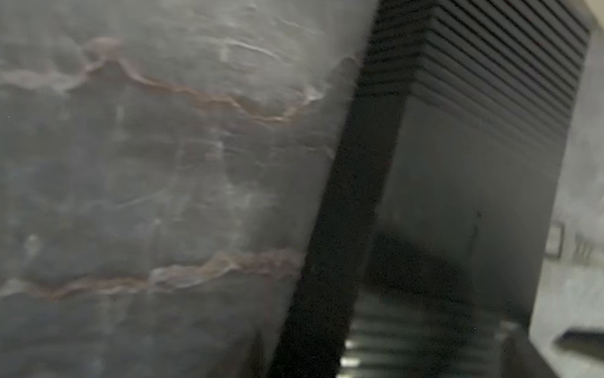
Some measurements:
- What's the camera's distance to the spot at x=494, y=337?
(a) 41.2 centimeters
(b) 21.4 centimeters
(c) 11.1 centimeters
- (c)
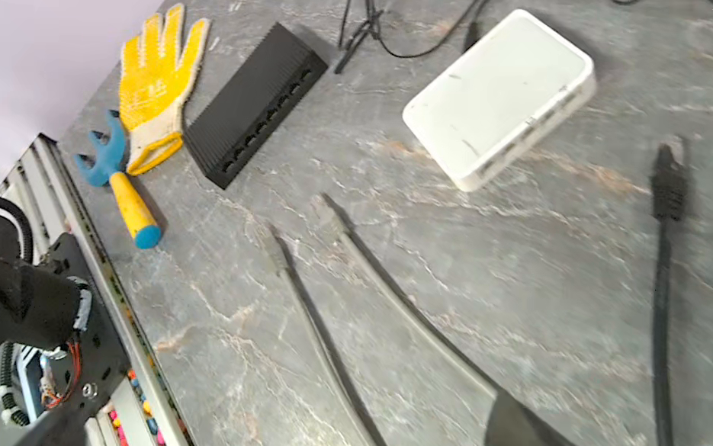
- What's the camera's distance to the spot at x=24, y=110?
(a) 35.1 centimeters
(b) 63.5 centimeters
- (b)
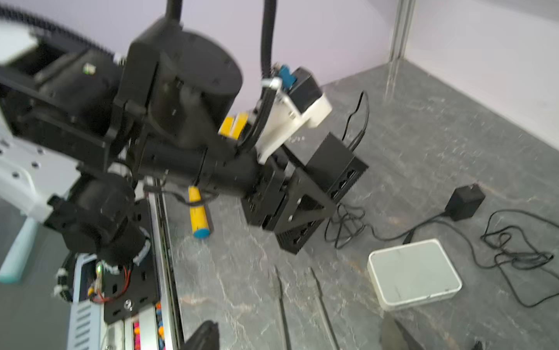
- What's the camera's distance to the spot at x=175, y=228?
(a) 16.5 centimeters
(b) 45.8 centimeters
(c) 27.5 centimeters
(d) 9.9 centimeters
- (b)
